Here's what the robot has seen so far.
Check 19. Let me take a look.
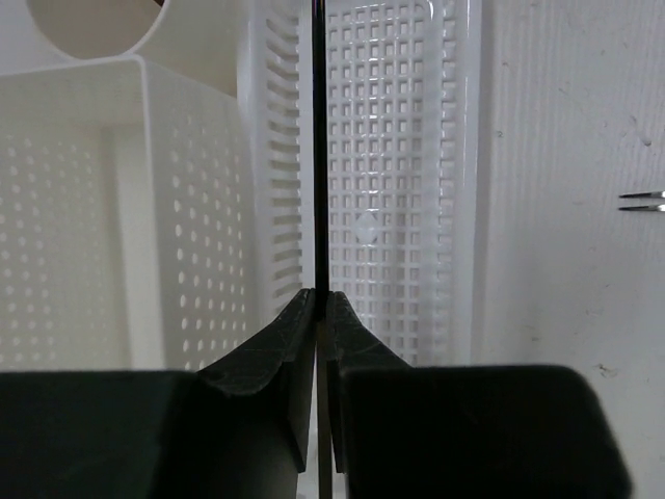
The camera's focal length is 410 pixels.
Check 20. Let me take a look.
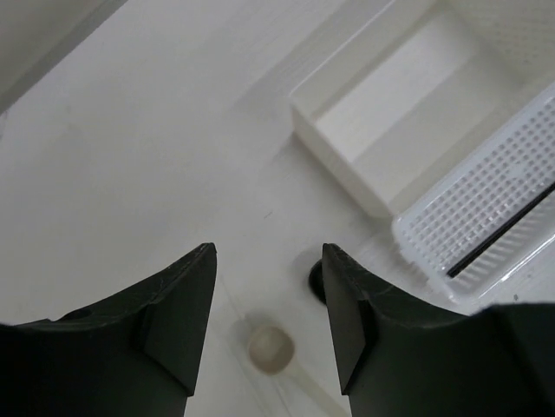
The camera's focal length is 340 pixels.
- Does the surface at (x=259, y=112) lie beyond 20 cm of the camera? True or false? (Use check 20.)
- true
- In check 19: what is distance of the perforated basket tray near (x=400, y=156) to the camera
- about 20.8 cm
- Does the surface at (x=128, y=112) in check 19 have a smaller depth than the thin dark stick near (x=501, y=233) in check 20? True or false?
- true
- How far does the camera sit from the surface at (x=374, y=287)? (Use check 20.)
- about 9.2 cm
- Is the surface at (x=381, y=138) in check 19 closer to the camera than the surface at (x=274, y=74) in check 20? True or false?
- true
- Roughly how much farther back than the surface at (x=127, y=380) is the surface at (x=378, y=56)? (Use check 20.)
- about 26.5 cm
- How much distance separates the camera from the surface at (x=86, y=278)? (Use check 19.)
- about 24.7 cm
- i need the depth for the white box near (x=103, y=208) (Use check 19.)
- about 25.7 cm
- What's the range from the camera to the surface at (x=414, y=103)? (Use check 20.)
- about 33.3 cm
